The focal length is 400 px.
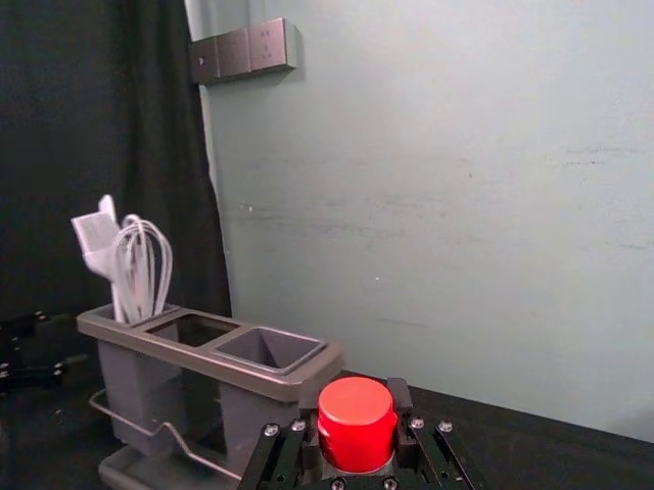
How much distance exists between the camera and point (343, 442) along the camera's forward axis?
0.131 m

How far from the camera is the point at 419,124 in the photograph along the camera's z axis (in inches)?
28.59

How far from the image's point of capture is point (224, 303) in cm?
101.1

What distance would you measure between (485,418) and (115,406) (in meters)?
0.372

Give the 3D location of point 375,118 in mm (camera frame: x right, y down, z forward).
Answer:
(94, -242, 763)

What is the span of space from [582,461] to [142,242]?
1.468 ft

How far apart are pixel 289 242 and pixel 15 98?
57.9 centimetres

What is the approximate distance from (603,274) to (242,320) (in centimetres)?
78.9

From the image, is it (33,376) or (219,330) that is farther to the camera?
(33,376)

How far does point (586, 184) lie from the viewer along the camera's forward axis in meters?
0.621

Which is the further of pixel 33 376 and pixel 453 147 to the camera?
pixel 453 147

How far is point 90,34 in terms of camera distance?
78.5 cm

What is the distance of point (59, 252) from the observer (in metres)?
0.810

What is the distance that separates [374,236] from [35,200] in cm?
66.3

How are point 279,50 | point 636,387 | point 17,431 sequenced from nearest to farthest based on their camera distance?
point 17,431 → point 636,387 → point 279,50

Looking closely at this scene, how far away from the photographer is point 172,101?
35.38 inches

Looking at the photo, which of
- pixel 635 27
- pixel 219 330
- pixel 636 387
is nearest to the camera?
pixel 219 330

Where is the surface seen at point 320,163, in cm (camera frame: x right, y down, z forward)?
(-1.2, -17.2, 84.0)

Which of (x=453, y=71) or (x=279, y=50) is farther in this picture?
(x=279, y=50)

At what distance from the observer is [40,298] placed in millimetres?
798

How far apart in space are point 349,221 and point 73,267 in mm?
584

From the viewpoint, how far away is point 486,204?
700 millimetres

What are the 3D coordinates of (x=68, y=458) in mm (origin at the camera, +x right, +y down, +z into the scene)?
(-257, 213, 398)
